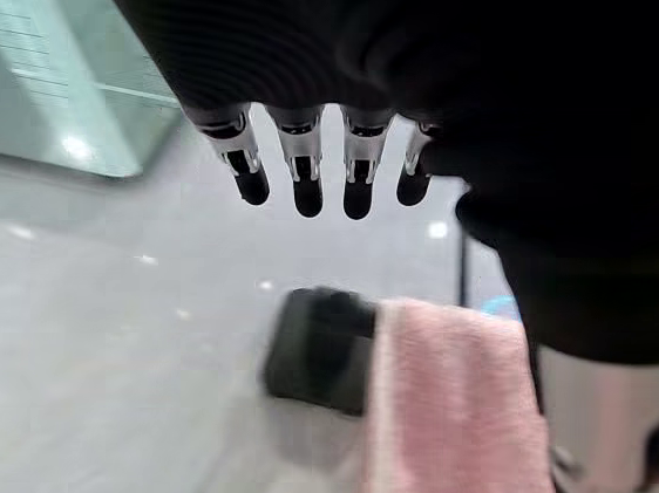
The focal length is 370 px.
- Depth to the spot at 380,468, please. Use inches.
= 6
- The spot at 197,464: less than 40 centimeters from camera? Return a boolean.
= true
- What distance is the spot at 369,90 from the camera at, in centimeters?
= 9
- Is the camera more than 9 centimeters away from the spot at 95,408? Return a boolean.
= true
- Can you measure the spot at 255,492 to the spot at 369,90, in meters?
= 0.20
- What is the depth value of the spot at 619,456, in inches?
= 3
